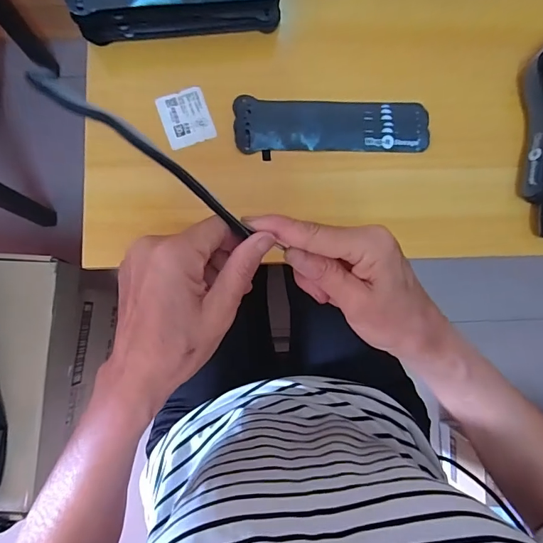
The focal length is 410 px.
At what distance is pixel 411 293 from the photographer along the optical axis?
0.233 m

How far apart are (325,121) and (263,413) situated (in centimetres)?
30.1

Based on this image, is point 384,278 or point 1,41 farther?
point 1,41

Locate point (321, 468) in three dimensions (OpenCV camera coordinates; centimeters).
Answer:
(3.4, 13.4, 27.7)

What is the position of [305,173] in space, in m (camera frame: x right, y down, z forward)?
(0.038, -0.109, 0.454)

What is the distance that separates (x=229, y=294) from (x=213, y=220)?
44 mm

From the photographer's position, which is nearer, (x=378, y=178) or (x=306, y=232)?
(x=306, y=232)

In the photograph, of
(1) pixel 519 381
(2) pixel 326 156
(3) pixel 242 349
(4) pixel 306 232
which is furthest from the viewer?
(1) pixel 519 381

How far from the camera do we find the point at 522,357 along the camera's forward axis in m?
1.097

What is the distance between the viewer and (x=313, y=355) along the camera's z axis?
520 millimetres

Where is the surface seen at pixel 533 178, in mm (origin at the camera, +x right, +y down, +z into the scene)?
(263, -93, 409)

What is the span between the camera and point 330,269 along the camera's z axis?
0.247 m

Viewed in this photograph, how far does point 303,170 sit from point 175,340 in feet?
0.947

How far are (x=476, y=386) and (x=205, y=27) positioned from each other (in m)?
0.418

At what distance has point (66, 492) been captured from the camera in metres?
0.246

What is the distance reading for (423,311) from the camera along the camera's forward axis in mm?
234

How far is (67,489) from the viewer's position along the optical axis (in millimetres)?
246

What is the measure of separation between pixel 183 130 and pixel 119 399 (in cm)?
29.3

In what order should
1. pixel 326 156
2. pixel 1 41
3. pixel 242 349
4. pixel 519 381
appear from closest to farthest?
pixel 326 156 → pixel 242 349 → pixel 1 41 → pixel 519 381

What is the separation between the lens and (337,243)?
23.6cm

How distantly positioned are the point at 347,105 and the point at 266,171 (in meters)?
0.111

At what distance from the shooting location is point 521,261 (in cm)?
103.7

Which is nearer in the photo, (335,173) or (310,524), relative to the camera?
(310,524)
